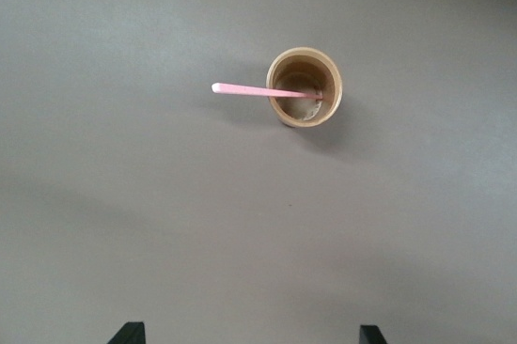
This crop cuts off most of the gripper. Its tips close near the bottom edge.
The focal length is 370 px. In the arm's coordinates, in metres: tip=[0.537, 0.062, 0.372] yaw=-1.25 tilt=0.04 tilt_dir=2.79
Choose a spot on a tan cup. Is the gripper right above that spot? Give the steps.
Tan cup: at (303, 70)
Where the gripper would land: (276, 203)
Offset right in the picture ~ 0.039 m
Offset up in the picture ~ 0.180 m
Picture right, in the arm's axes = (cos(yaw), sin(yaw)) = (cos(-1.25), sin(-1.25)) = (0.315, -0.949)
Picture up, in the arm's axes = (-sin(yaw), cos(yaw)) = (0.949, 0.315)
Move = offset right * picture right + offset up * picture up = 0.039 * (0.315, -0.949) + 0.180 * (0.949, 0.315) = (0.183, 0.020) m
Goal = tip + move = (0.537, 0.062) + (0.183, 0.020) = (0.720, 0.082) m
Length of the move = sqrt(0.183**2 + 0.020**2) = 0.184 m
Lined up (within 0.02 m)? 0.184 >= 0.02, so no
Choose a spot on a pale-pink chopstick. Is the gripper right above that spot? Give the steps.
Pale-pink chopstick: at (226, 88)
Where the gripper would land: (276, 203)
Offset right in the picture ~ -0.038 m
Offset up in the picture ~ 0.136 m
Picture right, in the arm's axes = (cos(yaw), sin(yaw)) = (cos(-1.25), sin(-1.25)) = (0.315, -0.949)
Picture up, in the arm's axes = (-sin(yaw), cos(yaw)) = (0.949, 0.315)
Move = offset right * picture right + offset up * picture up = -0.038 * (0.315, -0.949) + 0.136 * (0.949, 0.315) = (0.117, 0.079) m
Goal = tip + move = (0.537, 0.062) + (0.117, 0.079) = (0.654, 0.141) m
Length of the move = sqrt(0.117**2 + 0.079**2) = 0.141 m
Lined up (within 0.02 m)? 0.141 >= 0.02, so no
